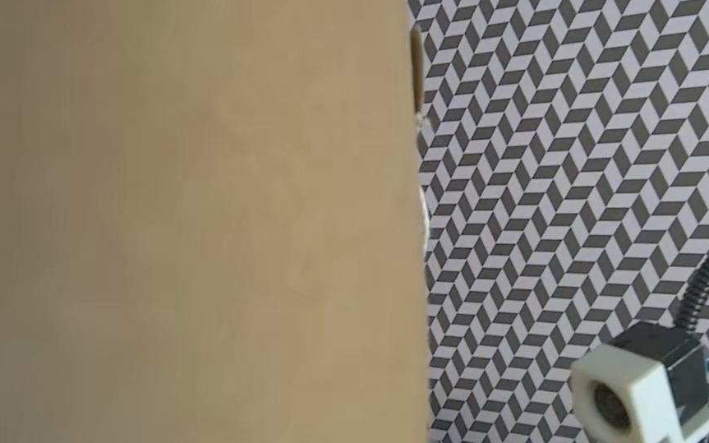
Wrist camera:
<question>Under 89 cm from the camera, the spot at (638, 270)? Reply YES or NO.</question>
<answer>YES.</answer>
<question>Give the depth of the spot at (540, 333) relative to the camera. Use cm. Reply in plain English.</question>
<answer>It's about 74.9 cm away.</answer>
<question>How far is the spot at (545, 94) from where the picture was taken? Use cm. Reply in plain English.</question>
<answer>It's 69.5 cm away.</answer>
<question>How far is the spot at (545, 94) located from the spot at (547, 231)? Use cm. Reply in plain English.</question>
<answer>Roughly 16.8 cm.</answer>
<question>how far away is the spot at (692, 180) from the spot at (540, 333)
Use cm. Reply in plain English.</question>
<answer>I'd say 26.5 cm.</answer>
